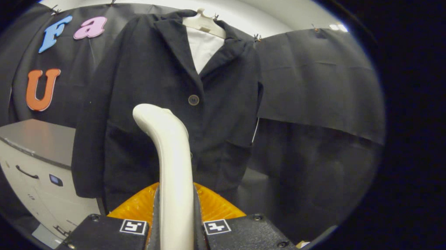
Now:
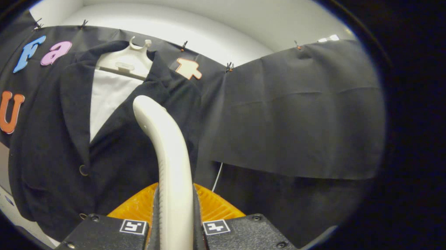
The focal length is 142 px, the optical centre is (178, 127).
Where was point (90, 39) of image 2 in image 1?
[124, 13]
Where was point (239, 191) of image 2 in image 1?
[276, 144]
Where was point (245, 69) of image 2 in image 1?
[272, 40]
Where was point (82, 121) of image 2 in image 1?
[188, 60]
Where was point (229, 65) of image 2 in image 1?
[256, 36]
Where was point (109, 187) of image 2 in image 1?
[213, 114]
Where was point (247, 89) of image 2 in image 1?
[277, 56]
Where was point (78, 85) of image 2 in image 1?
[176, 34]
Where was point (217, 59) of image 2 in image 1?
[245, 31]
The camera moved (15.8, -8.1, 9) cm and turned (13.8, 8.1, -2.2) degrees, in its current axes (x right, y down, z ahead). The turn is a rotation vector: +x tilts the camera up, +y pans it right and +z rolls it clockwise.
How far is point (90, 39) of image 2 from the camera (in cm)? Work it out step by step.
Same point in image 1: (124, 13)
Lens distortion: too large to triangulate
Depth by eye ≈ 55.8 cm
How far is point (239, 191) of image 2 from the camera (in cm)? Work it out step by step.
Same point in image 1: (276, 144)
Lens distortion: too large to triangulate
Depth by eye ≈ 64.7 cm
